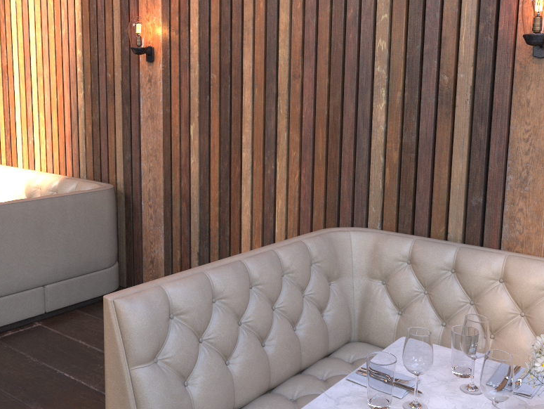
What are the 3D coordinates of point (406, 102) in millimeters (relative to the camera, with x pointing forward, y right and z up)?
(3331, 726, 549)

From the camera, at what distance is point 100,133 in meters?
5.00

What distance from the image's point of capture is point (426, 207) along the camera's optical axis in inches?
132

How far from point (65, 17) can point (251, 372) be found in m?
3.66

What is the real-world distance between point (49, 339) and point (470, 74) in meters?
3.02

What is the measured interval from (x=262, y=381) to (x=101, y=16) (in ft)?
10.8

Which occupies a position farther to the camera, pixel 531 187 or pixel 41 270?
pixel 41 270

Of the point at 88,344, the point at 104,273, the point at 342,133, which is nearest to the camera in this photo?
the point at 342,133

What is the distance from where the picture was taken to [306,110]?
147 inches

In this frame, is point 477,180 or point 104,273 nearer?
point 477,180

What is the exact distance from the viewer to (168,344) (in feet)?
7.83

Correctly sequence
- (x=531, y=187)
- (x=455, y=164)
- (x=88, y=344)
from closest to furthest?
(x=531, y=187)
(x=455, y=164)
(x=88, y=344)

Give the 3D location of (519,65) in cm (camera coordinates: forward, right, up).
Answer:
(295, 120, 67)

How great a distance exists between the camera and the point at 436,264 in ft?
10.2

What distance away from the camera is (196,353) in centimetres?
247

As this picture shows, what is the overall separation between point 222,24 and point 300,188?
121 centimetres

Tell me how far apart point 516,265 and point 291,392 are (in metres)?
1.20

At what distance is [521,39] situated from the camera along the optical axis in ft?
9.61

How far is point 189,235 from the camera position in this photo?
452cm

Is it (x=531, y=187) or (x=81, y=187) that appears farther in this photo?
(x=81, y=187)

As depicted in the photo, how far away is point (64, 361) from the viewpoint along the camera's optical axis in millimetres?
3736

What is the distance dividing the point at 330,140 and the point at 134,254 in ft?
6.79

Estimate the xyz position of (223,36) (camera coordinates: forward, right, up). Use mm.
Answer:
(4062, -319, 1108)
